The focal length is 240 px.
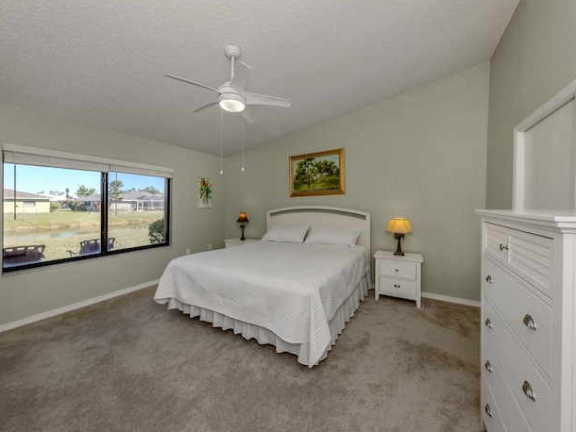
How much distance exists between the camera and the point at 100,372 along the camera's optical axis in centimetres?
188

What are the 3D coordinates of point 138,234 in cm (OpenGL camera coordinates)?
(-241, -30, -385)

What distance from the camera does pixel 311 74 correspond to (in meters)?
2.63

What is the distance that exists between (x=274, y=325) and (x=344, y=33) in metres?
2.65

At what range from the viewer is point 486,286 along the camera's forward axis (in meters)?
1.28

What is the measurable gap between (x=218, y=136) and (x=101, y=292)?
2886 millimetres

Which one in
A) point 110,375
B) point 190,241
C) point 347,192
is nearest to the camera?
point 110,375

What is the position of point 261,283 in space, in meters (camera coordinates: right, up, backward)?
(-0.23, -0.59, -2.06)

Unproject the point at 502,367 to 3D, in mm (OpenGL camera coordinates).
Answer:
(969, -682, -1052)

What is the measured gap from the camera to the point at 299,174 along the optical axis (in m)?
4.30

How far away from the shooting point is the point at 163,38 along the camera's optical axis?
76.2 inches

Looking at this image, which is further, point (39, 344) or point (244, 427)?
point (39, 344)

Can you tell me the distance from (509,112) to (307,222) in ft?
9.39

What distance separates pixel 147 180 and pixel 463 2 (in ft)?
14.6

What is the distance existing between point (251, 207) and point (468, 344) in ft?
12.9

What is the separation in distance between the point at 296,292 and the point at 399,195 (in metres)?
2.40

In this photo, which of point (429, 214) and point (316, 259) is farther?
point (429, 214)

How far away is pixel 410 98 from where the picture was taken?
333 centimetres

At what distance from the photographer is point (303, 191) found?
428cm

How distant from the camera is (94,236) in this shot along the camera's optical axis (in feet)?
11.0

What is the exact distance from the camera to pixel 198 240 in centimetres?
473

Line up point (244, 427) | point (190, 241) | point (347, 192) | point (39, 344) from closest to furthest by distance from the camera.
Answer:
point (244, 427), point (39, 344), point (347, 192), point (190, 241)

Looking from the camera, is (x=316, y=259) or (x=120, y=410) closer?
(x=120, y=410)
